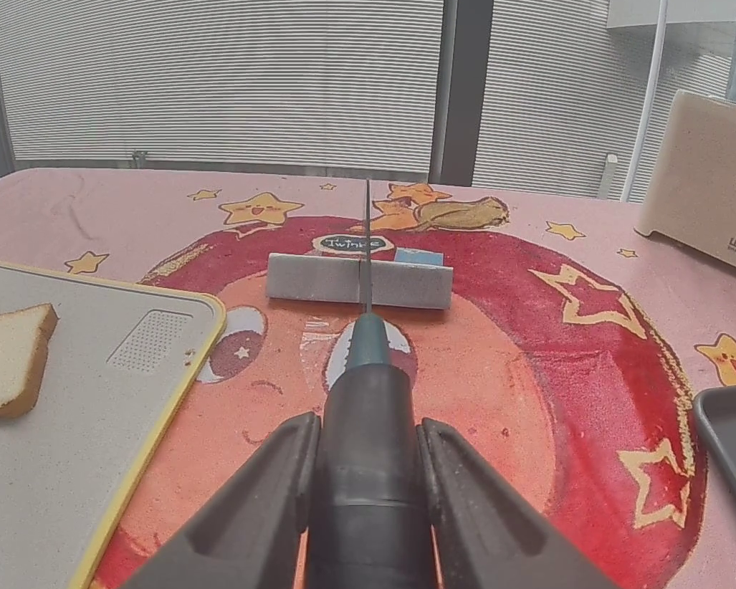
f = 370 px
Is the surface at x=279, y=89 more in the foreground than the surface at x=470, y=357?
no

Going by depth from the camera, is the surface at x=84, y=75 the nearer one relative to the surface at x=552, y=367?
no

So how far away from us is the surface at x=693, y=130 in this picture?
0.268 m

Where along the depth axis is the surface at x=118, y=220, counting from the camera?
0.326 m

Checking: how far is the surface at x=552, y=367 from the surface at x=118, y=220?
0.391 m

i need the depth for the surface at x=622, y=279
0.275 m

So how far is the surface at x=622, y=279 from the surface at x=84, y=75?
1.335 m

